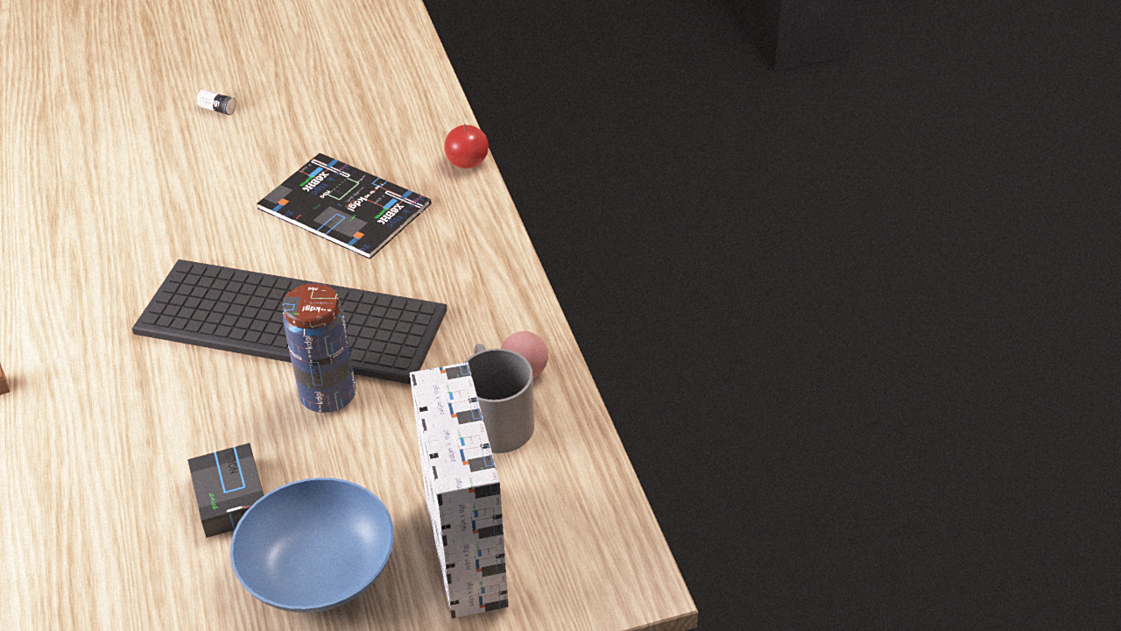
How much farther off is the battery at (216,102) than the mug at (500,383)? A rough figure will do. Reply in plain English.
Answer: Relative to the mug at (500,383), the battery at (216,102) is further back by 0.4 m.
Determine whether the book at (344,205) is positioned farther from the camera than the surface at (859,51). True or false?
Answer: false
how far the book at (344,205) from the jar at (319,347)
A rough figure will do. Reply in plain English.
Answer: As the crow flies, the book at (344,205) to the jar at (319,347) is 0.4 m.
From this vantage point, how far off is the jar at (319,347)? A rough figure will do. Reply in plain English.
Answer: The z-distance from the camera to the jar at (319,347) is 1.6 m.
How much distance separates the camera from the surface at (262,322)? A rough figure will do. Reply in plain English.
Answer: The z-distance from the camera to the surface at (262,322) is 1.7 m.
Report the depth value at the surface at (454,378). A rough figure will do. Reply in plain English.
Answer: The surface at (454,378) appears at a camera distance of 1.4 m.
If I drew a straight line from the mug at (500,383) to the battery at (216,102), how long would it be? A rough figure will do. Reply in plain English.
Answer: The mug at (500,383) and the battery at (216,102) sit about 0.7 m from each other.
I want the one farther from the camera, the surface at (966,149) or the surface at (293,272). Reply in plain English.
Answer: Depth comparison of the surface at (966,149) and the surface at (293,272): the farther is the surface at (966,149).
